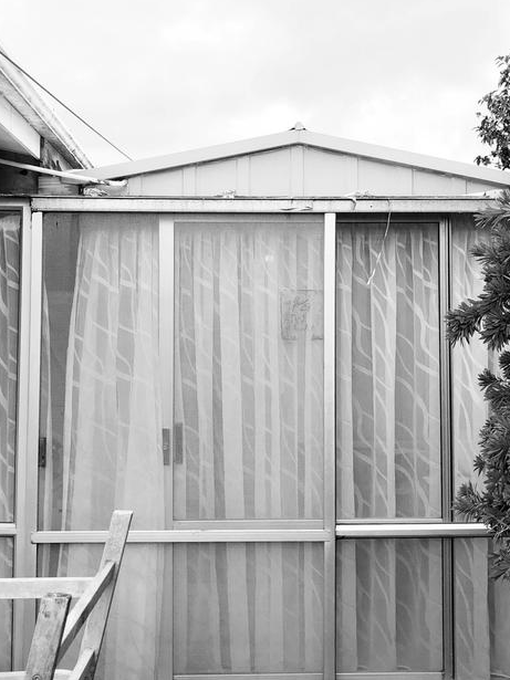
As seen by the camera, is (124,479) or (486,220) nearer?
(486,220)

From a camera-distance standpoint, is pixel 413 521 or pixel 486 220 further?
pixel 413 521

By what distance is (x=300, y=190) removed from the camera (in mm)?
3557

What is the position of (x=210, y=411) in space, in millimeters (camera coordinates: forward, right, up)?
(3275, -205, -325)

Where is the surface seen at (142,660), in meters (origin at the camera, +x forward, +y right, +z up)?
(3.23, -0.50, -1.40)

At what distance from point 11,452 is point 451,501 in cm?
198

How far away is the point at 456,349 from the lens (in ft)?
11.0

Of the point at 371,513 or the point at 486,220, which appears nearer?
the point at 486,220

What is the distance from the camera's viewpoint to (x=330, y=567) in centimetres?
324

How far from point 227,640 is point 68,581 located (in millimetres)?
1469

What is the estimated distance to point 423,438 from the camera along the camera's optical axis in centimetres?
336

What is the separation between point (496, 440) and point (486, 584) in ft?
4.41

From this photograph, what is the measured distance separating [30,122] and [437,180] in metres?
2.03

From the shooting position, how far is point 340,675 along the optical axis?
3.33 m

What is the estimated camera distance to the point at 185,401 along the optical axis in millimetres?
3264

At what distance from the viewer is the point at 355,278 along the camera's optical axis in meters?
3.32

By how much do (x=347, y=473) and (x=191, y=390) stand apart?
0.81m

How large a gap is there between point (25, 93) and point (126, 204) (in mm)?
643

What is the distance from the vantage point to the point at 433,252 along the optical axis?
3330 millimetres

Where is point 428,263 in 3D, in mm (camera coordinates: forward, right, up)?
(3328, 810, 360)

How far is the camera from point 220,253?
3.23 meters
